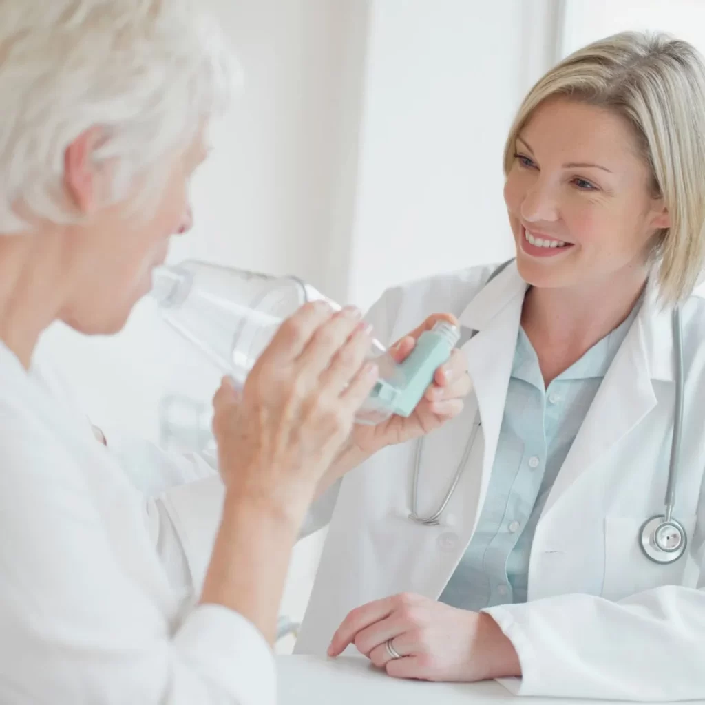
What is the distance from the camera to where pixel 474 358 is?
152cm

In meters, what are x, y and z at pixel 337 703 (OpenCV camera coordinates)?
(-0.02, 0.39, 1.04)

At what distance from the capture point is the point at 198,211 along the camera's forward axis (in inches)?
98.9

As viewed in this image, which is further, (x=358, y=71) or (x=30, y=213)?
(x=358, y=71)

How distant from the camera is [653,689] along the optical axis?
1172 millimetres

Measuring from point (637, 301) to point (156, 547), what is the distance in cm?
90

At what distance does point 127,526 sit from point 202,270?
34 centimetres

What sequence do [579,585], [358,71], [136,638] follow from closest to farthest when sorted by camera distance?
[136,638] < [579,585] < [358,71]

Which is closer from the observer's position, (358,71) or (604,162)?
(604,162)

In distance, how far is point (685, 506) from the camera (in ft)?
4.58

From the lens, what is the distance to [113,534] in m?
0.88

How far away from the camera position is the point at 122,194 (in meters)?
0.84

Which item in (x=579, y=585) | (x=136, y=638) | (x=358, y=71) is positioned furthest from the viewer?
(x=358, y=71)

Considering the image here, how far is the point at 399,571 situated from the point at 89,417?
1.12 m

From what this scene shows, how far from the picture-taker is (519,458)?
148cm

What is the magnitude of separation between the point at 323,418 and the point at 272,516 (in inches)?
4.2

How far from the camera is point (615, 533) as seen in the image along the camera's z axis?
1.39 meters

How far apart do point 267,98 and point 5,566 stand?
202cm

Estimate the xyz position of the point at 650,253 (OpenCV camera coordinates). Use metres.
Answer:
(0.50, -0.17, 1.56)

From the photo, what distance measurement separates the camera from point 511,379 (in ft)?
5.08

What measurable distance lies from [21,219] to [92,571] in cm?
32

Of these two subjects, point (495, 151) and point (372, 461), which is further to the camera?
point (495, 151)

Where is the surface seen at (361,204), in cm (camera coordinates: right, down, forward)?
(2, -40, 249)
